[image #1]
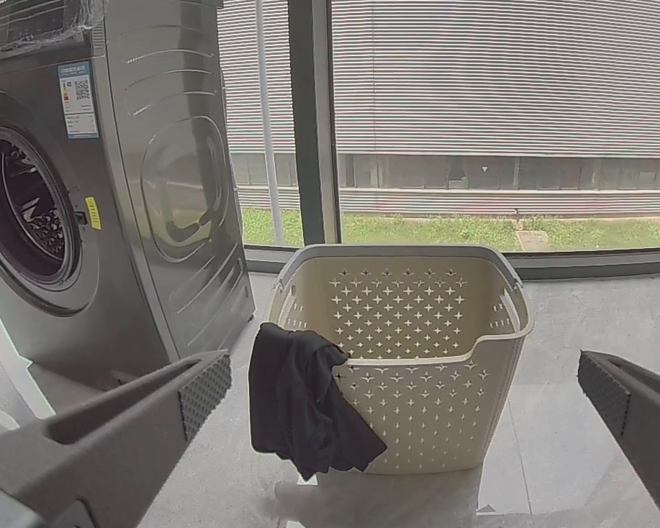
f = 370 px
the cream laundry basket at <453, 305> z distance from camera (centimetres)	72
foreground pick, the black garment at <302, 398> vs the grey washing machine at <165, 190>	black garment
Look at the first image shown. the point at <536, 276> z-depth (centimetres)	111
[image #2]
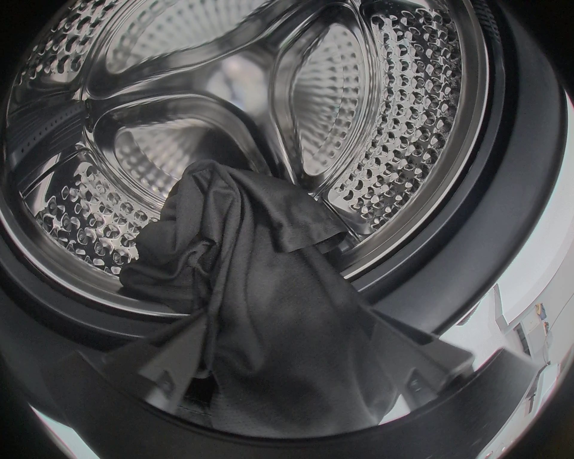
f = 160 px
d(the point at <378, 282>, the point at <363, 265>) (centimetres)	2
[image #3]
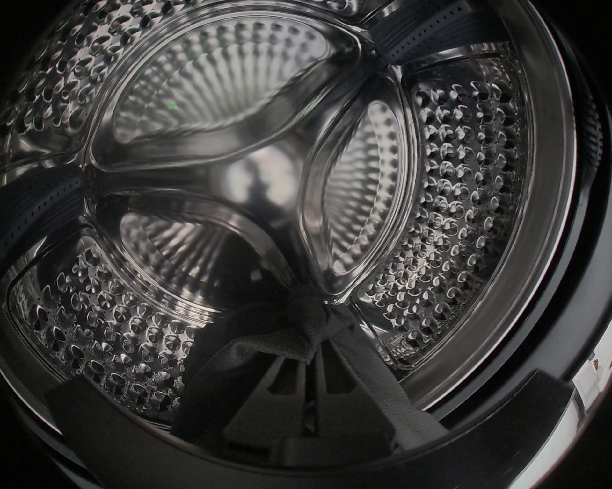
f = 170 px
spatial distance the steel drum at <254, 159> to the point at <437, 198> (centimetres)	27
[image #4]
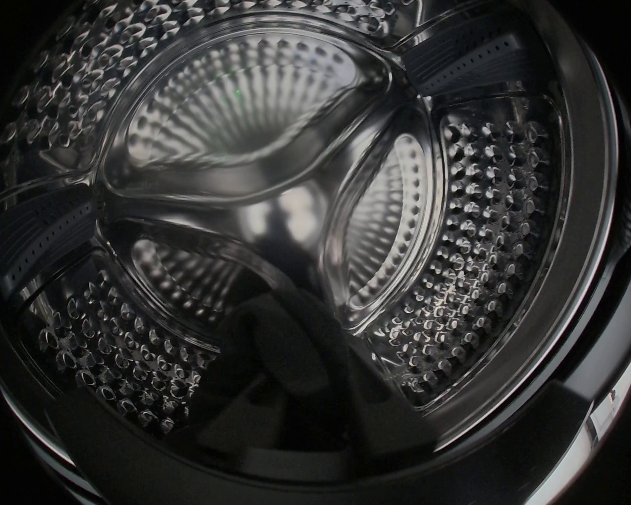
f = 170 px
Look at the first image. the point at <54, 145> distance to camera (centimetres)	53
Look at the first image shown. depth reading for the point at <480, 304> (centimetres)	68
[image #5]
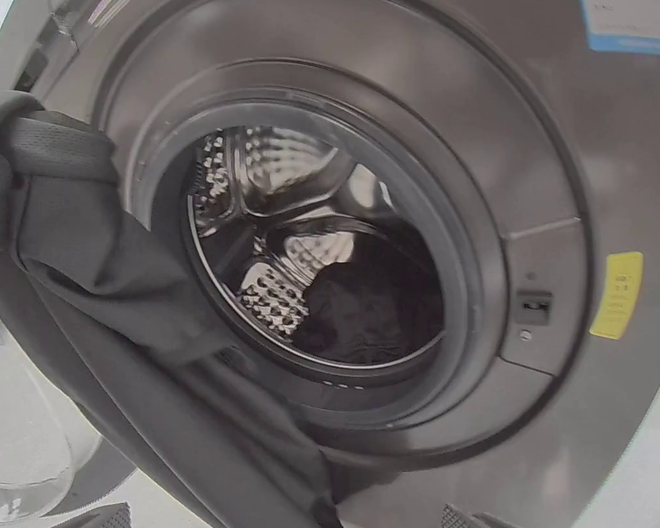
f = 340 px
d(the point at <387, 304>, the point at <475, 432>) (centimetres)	22
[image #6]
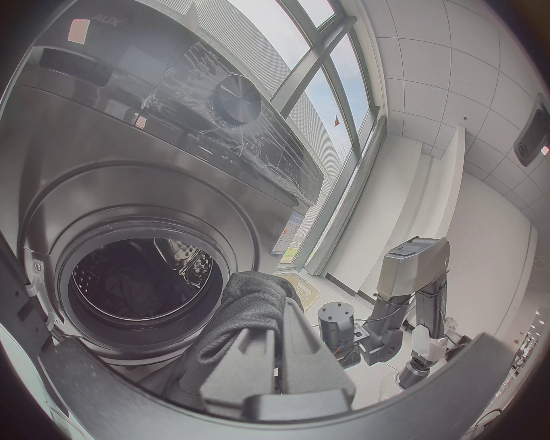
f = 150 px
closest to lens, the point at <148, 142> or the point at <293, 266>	point at <148, 142>
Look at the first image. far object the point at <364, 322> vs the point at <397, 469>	point at <364, 322>
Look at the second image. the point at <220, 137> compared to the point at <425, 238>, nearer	point at <425, 238>
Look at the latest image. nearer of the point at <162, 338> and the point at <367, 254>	point at <162, 338>
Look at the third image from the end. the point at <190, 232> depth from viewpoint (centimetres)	16
